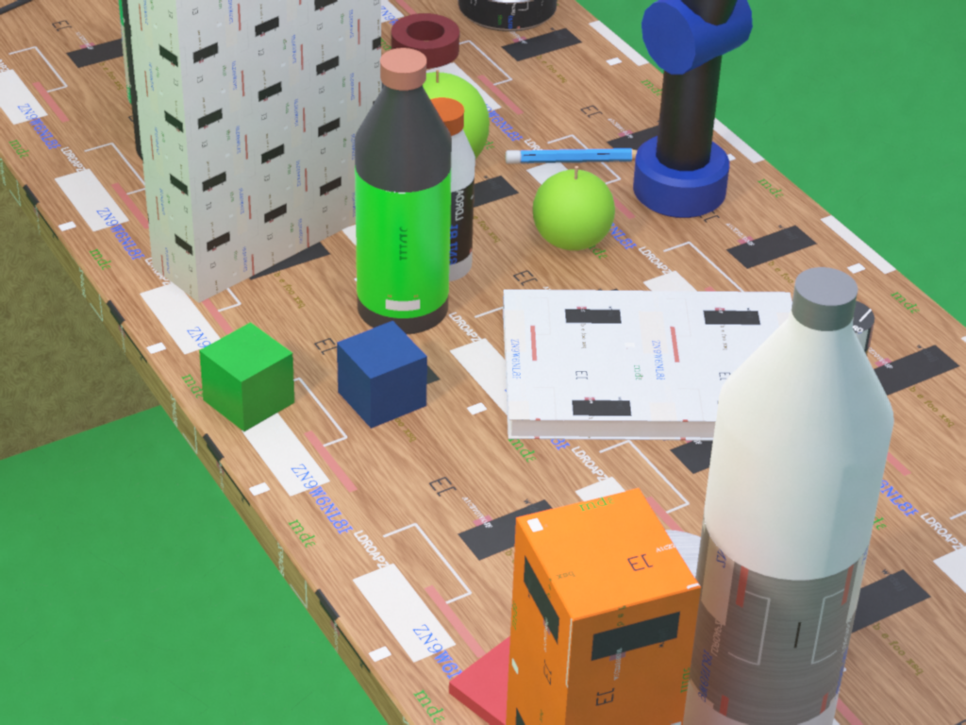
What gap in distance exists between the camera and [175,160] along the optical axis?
141.7 centimetres

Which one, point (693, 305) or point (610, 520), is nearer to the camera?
point (610, 520)

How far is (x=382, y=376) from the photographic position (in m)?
1.36

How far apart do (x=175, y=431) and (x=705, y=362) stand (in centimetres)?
120.3

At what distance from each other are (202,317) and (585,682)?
1.761ft

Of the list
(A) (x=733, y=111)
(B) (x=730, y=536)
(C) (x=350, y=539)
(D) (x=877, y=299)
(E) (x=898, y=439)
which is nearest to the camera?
(B) (x=730, y=536)

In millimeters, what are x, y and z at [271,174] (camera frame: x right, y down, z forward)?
(-148, -132, 1469)

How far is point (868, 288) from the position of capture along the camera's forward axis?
1.52m

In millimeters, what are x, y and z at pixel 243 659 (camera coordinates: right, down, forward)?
(-254, 315, 2231)

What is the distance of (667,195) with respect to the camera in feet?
5.13

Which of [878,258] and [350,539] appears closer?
[350,539]

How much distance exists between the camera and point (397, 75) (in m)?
1.35

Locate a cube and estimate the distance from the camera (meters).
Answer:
(247, 377), 1.356 meters

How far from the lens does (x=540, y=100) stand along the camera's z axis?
5.567 ft

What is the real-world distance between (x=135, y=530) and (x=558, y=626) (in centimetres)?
142.0

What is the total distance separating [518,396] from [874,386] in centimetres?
39.1

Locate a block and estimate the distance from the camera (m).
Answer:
[382,374], 1.363 m

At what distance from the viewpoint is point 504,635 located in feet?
4.10

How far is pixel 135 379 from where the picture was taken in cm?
249.6
